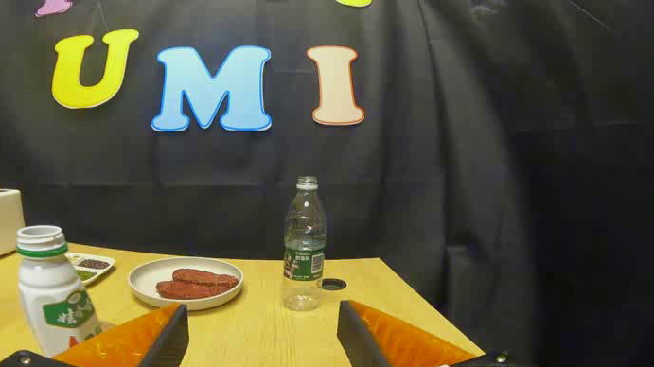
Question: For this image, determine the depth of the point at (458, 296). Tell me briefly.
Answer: The point at (458, 296) is at a depth of 81.9 cm.

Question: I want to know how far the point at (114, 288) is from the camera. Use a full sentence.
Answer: Measured from the camera, the point at (114, 288) is 39.4 cm away.

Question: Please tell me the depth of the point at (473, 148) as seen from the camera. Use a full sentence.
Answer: The point at (473, 148) lies at roughly 86.3 cm from the camera.

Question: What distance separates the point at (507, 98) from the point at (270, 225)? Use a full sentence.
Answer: The direct distance between the point at (507, 98) and the point at (270, 225) works out to 83.4 cm.

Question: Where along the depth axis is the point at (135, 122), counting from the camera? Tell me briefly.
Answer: The depth of the point at (135, 122) is 70.4 cm.

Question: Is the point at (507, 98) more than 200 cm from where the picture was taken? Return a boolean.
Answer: False

